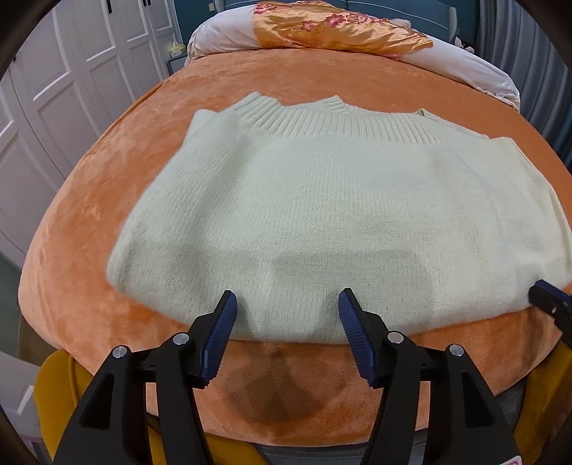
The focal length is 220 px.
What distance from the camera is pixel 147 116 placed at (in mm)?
337

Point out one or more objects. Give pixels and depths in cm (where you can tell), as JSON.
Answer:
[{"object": "yellow garment", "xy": [57, 386]}, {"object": "pale cream knitted sweater", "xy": [321, 214], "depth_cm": 14.2}, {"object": "orange bed cover", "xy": [89, 222]}, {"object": "white pillow", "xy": [222, 39]}, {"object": "orange flowered cloth", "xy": [340, 28]}]

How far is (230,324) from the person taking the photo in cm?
10.2

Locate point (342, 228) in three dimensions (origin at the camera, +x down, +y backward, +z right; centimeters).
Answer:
(-0.7, -13.6, 3.5)

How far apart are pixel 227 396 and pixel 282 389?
35 millimetres

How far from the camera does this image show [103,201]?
0.206m

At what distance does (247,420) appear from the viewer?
9.9 cm

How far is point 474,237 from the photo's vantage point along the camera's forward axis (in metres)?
0.117

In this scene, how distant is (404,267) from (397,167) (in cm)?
9.3

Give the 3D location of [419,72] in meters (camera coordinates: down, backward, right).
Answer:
(-0.585, -0.500, 0.466)

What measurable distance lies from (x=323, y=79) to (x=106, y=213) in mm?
460

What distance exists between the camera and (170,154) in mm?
240

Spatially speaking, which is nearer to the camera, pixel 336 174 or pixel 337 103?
pixel 336 174

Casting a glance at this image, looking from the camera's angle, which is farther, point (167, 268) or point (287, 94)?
point (287, 94)

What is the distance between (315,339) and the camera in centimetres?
11.9

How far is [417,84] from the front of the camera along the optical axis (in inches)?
15.62

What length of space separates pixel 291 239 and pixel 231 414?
0.118m

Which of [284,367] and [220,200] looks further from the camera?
[220,200]
